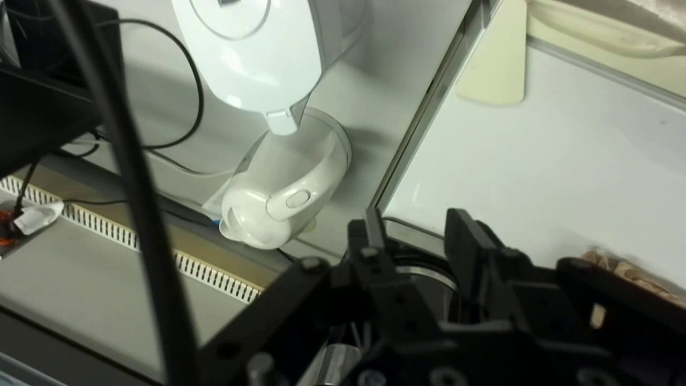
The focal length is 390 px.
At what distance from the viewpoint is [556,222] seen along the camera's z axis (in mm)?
515

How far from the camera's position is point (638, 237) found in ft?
1.614

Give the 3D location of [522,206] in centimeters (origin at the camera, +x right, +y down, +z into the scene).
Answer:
(23.5, 1.5, 51.7)

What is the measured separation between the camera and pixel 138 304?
74.1 centimetres

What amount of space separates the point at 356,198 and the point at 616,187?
1.385 feet

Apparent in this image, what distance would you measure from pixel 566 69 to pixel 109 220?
2.751 feet

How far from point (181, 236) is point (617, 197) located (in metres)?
0.761

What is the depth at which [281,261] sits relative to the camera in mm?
883

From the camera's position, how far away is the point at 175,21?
721 millimetres

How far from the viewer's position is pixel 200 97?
0.779 meters

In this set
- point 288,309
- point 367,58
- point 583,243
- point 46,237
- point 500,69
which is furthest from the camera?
point 46,237

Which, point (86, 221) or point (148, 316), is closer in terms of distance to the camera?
point (148, 316)

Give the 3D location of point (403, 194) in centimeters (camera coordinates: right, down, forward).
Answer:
(8.4, 0.0, 56.2)

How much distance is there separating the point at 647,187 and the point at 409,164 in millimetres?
277

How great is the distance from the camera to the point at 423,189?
21.53 inches

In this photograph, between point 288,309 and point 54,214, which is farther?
point 54,214

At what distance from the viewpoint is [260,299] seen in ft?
0.340

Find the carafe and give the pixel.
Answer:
(429, 291)
